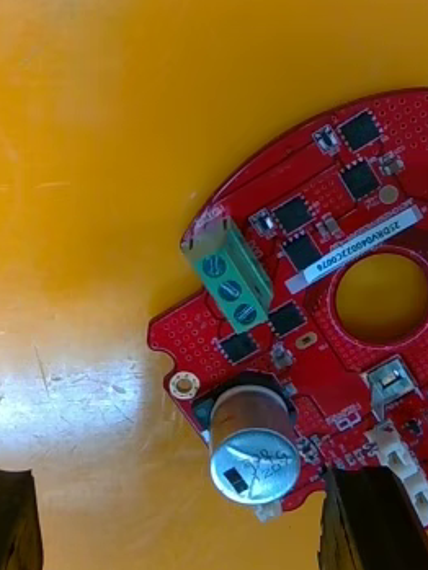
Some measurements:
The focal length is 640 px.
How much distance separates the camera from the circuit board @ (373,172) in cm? 11.7
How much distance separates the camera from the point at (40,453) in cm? 14.7
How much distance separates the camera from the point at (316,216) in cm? 12.0
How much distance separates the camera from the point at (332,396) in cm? 13.3
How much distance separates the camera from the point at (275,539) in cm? 16.7
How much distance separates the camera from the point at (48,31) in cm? 10.2
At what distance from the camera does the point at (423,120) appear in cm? 11.4
